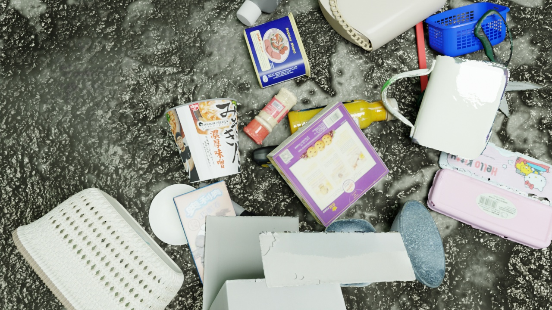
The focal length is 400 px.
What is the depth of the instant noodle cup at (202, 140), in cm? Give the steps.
Edges: (202, 100), (202, 180)
True size ≈ 13.6 cm
Apparent size = 180 - 100 = 80 px
Distance = focal length * true size / apparent size = 400 * 13.6 / 80 = 68.0 cm
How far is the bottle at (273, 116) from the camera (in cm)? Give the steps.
Edges: (292, 93), (250, 138)
True size ≈ 11.0 cm
Apparent size = sqrt((292 - 250)^2 + (138 - 93)^2) = 62 px
Distance = focal length * true size / apparent size = 400 * 11.0 / 62 = 71.0 cm
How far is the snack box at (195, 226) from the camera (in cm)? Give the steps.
Edges: (173, 197), (202, 281)
True size ≈ 14.7 cm
Apparent size = sqrt((202 - 173)^2 + (281 - 197)^2) = 89 px
Distance = focal length * true size / apparent size = 400 * 14.7 / 89 = 66.1 cm
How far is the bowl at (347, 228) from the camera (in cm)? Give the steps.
Edges: (350, 218), (350, 287)
True size ≈ 11.2 cm
Apparent size = 287 - 218 = 69 px
Distance = focal length * true size / apparent size = 400 * 11.2 / 69 = 64.9 cm
